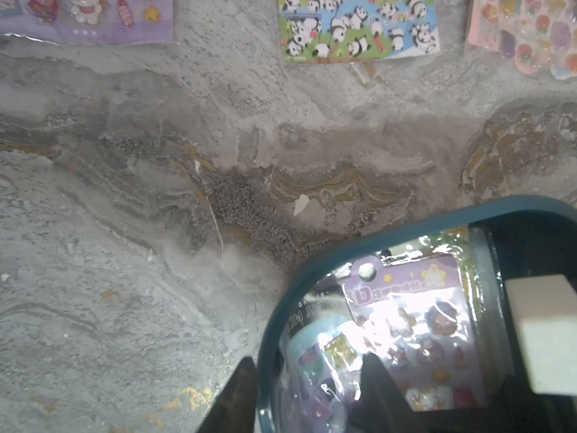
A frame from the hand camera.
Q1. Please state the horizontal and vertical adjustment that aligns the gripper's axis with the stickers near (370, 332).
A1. Right: 0.032 m, then down: 0.040 m.

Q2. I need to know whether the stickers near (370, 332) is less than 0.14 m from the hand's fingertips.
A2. Yes.

